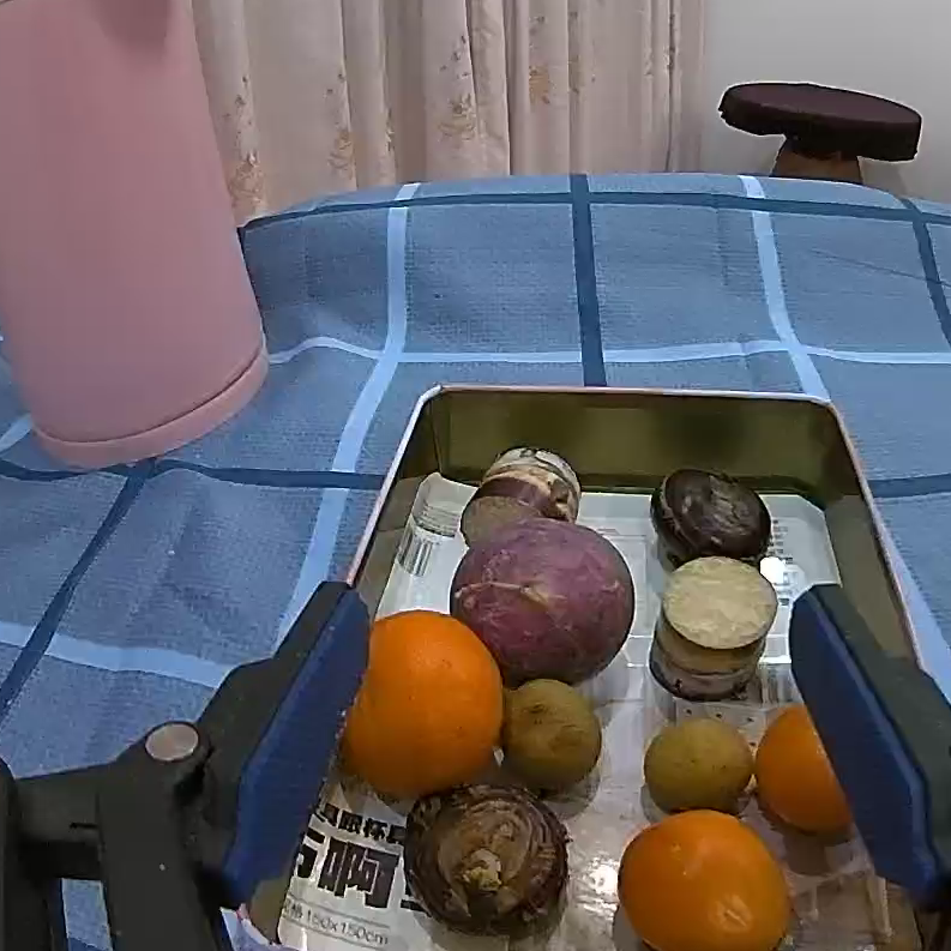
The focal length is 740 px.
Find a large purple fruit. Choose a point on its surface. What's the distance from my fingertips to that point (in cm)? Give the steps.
Where the fingertips would meet: pixel (573, 595), depth ≈ 13.1 cm
Large purple fruit: pixel (543, 590), depth ≈ 18.3 cm
Forward = object depth - fingertip depth = 18.3 - 13.1 = 5.2 cm
Right of the fingertips ≈ -0.8 cm
Down from the fingertips ≈ 1.3 cm
Total distance = √(forward² + right² + down²) = √(5.2² + (-0.8)² + 1.3²) = 5.4 cm
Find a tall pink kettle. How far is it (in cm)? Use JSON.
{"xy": [77, 103], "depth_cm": 22.6}
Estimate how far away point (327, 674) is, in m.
0.097
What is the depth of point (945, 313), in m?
0.395
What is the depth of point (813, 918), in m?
0.143
